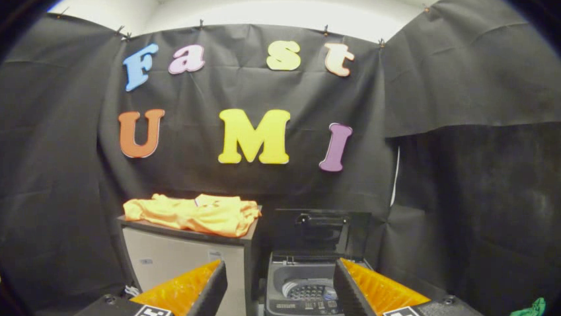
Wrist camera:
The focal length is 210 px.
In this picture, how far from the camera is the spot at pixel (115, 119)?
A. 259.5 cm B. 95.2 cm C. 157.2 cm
B.
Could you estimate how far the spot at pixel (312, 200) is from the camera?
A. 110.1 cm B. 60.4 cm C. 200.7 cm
A.
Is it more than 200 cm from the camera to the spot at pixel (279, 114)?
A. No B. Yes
A.
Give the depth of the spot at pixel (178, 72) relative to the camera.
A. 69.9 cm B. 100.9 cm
B.
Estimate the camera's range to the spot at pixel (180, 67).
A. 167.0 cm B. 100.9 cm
B.
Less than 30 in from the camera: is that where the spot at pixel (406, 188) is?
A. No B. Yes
A.
